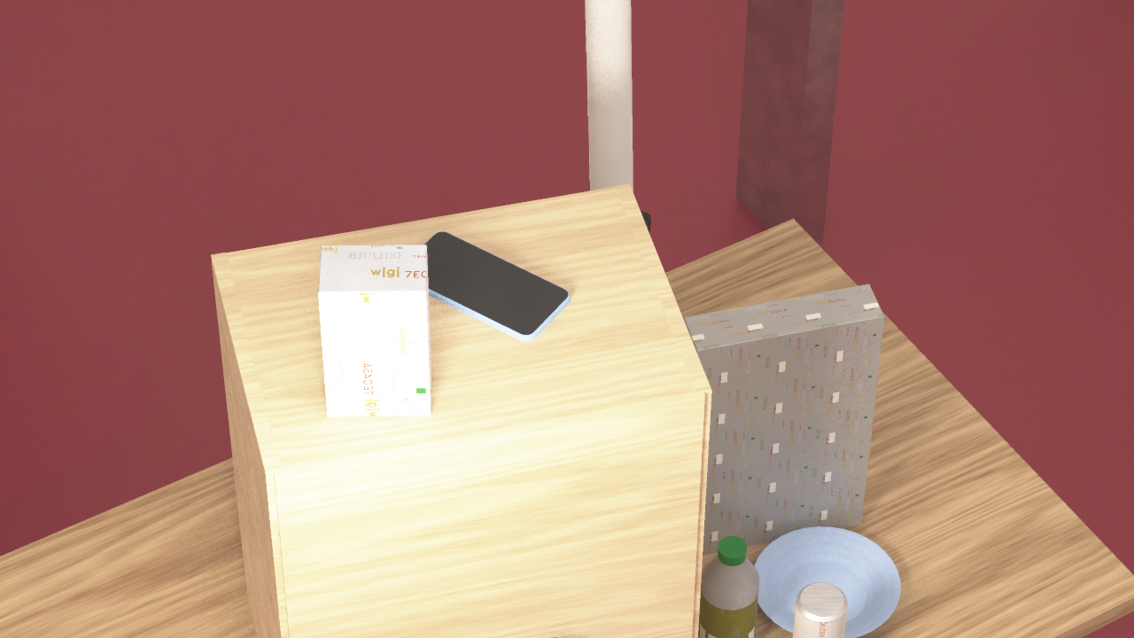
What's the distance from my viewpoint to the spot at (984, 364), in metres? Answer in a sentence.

I'd estimate 4.80 meters.

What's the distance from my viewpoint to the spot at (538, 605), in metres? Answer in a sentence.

I'd estimate 2.99 meters.

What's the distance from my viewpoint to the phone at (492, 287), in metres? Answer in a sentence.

I'd estimate 2.93 meters.

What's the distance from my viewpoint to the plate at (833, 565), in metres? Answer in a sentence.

I'd estimate 3.36 meters.

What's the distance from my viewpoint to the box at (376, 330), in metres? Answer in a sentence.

I'd estimate 2.74 meters.

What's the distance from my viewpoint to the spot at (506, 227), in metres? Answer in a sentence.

I'd estimate 3.00 meters.

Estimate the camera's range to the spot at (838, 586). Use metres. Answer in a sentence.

The depth is 3.34 meters.

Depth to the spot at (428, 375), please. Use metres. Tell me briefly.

Roughly 2.78 meters from the viewpoint.

